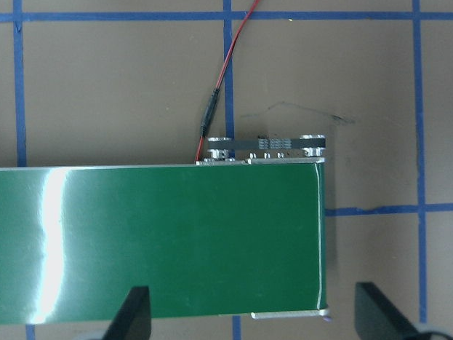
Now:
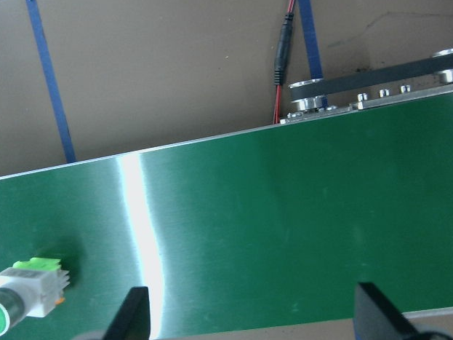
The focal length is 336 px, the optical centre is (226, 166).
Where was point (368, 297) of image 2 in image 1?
on the gripper
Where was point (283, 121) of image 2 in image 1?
[197, 163]
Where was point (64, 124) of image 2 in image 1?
[22, 134]
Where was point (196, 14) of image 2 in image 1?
[150, 73]
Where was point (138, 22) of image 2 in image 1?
[103, 69]
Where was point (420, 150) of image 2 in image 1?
[283, 197]
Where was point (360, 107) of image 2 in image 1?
[249, 162]
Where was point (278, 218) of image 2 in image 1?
[183, 231]
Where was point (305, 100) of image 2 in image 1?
[217, 151]
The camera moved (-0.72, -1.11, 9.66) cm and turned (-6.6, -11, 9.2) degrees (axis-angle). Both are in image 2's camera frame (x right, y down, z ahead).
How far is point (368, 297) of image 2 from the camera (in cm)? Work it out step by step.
Match in image 1: it moves with the camera, so can't triangulate
Depth by eye ≈ 13.2 cm
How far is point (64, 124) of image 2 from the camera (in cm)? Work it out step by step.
Match in image 1: (22, 134)
Lens distortion: small
Without the rotation = (22, 134) rotated by (6.6, 11, -9.2) degrees = (95, 125)
Disparity in x = 95 - 64 = 31 px
Pixels from centre = 95 - 226 = -131 px
Depth = (focal length × move right - pixels from centre × move ahead) / disparity = (336 × (-0.72) - (-131) × 9.66) / 31 = (-241.92 - (-1265.46)) / 31 = 1023.54 / 31 = 33.0 cm
